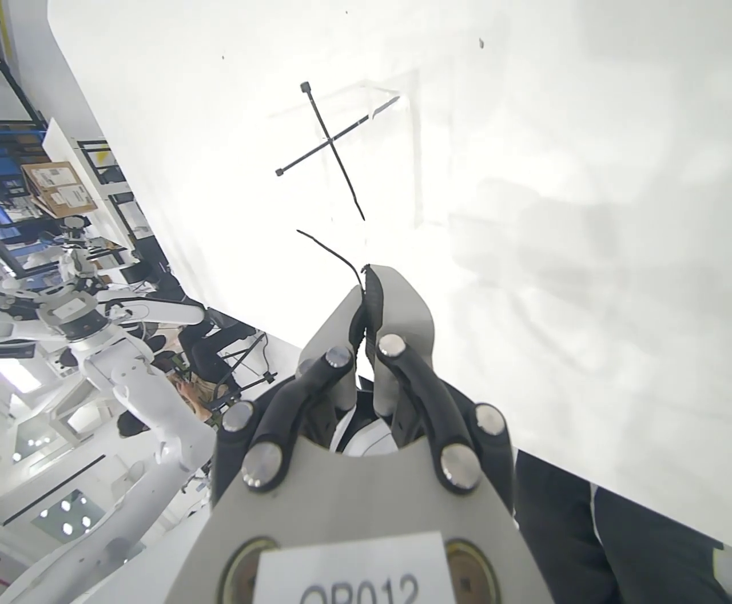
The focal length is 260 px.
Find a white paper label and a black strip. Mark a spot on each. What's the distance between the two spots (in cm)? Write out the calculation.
White paper label: at (405, 569), depth ≈ 4.4 cm
Black strip: at (100, 458), depth ≈ 404.6 cm
Offset in the image plane ≈ 511.3 cm
Depth offset = 404.6 − 4.4 = 400.2 cm
Total distance = √(offset in the image plane² + depth offset²) = √(511.3² + 400.2²) = 649.3 cm
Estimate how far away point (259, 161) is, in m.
0.277
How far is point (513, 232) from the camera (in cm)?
15.9
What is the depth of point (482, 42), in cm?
13.1
